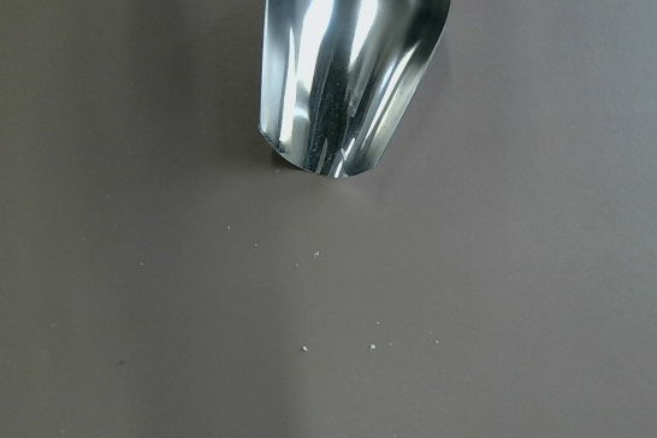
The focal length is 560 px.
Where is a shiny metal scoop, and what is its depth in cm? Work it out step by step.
Pixel: (350, 49)
Edges: (263, 39), (433, 50)
Size in the image = sqrt((433 - 263)^2 + (50 - 39)^2) = 170 px
True size: about 9.3 cm
Depth = focal length * true size / size in the image = 560 * 9.3 / 170 = 30.6 cm
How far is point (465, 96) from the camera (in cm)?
33.1
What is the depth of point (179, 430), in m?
0.321
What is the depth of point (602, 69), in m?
0.334
